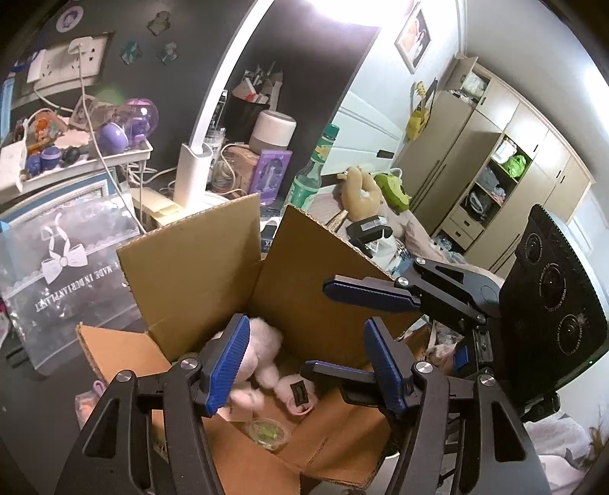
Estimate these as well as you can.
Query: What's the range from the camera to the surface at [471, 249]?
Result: 221.8 cm
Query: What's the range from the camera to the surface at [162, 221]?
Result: 32.4 cm
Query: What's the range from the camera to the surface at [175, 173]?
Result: 39.0 cm
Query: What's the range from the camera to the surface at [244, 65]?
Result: 39.5 cm
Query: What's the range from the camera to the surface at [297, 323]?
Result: 25.4 cm
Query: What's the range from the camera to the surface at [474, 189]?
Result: 200.8 cm
